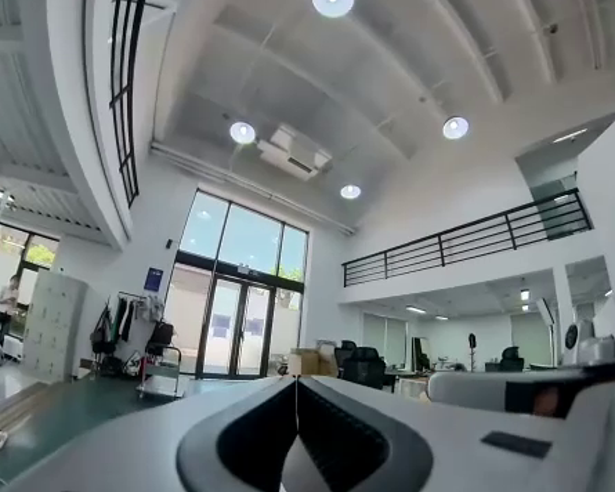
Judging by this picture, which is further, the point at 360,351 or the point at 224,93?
the point at 224,93

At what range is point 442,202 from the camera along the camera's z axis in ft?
15.539

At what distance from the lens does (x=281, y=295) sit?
18.499ft

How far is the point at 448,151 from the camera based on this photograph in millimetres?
4903

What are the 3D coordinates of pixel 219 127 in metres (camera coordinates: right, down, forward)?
(-2.179, -3.050, 4.780)

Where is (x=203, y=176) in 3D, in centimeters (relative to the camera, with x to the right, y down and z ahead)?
(-246.9, -174.2, 467.9)

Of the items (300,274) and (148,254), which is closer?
(148,254)

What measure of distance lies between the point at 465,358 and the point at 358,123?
8.940m

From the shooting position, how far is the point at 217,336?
167.19 inches

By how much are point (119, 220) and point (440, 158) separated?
7.318 m

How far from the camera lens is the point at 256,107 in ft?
14.572

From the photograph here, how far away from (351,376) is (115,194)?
153.94 inches

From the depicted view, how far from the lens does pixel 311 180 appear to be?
659.6 cm

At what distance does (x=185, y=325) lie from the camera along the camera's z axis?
3873 mm

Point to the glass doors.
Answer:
[237, 315]

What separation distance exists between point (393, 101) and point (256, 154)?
359.3cm

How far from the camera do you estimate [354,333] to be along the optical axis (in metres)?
6.461
